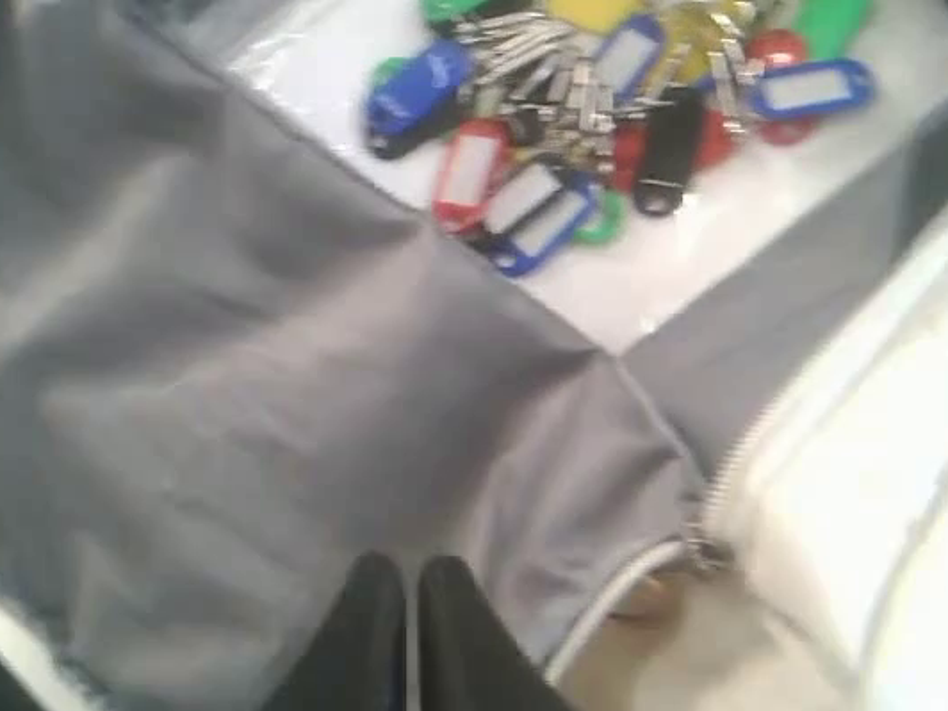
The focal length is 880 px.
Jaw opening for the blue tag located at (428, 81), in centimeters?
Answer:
2.3 centimetres
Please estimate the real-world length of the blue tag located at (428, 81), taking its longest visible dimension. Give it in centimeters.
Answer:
5.0 centimetres
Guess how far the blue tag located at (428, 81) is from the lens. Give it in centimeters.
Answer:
34.8 centimetres
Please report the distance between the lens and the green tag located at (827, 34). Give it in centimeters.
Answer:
33.4 centimetres
